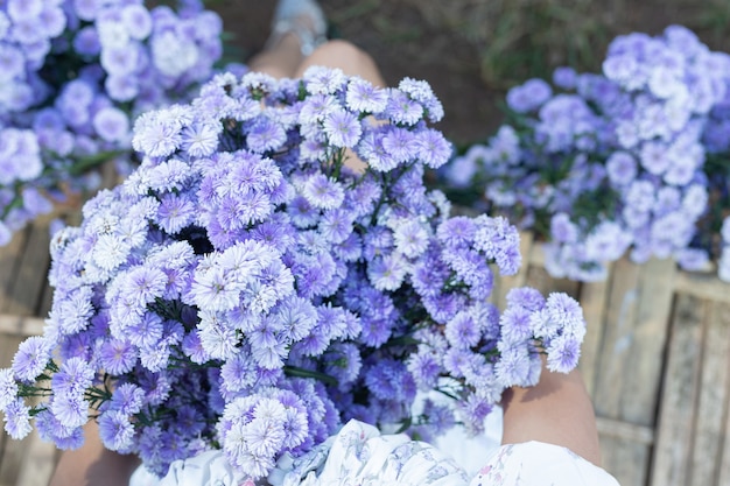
In this image, is the bouquet of purple flowers seen at (615, 156) narrower than 0.49 metres?

Yes.

If you measured the purple aster flower seen at (32, 358) with a tape, what would you get along its longest side? I need it in meters. Digits only.

0.040

how far between the bouquet of purple flowers seen at (615, 156) and the purple aster flower seen at (32, 358)
I need it in meters. Digits only.

0.723

